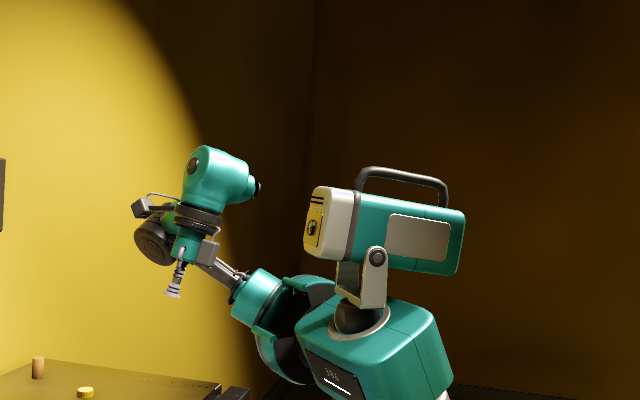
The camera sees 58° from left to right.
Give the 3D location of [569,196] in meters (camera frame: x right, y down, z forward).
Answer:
(1.533, -0.022, 3.537)

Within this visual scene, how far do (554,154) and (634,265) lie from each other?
81.5cm

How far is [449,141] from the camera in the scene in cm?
367.9

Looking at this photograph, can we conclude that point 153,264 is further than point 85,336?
Yes

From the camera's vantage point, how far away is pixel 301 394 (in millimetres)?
3608

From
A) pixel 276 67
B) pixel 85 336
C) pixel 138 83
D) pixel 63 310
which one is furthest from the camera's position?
pixel 276 67

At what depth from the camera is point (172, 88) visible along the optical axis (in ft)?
6.316

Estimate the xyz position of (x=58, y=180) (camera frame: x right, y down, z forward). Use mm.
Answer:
(-629, -47, 1385)

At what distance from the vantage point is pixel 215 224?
811 millimetres

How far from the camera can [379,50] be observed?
3.760 m

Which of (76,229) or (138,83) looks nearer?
(76,229)

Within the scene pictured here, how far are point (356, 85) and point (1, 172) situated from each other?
112.87 inches

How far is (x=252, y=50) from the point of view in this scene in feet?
8.777

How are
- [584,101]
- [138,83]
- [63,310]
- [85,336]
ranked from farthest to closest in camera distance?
1. [584,101]
2. [138,83]
3. [85,336]
4. [63,310]

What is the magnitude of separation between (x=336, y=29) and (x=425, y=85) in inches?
27.61

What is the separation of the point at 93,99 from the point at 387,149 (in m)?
2.486

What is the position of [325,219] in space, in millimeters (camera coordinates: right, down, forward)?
(8, 27, 808)

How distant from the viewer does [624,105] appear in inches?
136.37

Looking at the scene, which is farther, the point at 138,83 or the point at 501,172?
the point at 501,172

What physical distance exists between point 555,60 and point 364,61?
1182 millimetres

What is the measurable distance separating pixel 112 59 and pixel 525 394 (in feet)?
10.430

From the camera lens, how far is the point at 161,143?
73.89 inches

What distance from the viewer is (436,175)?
3.699 meters
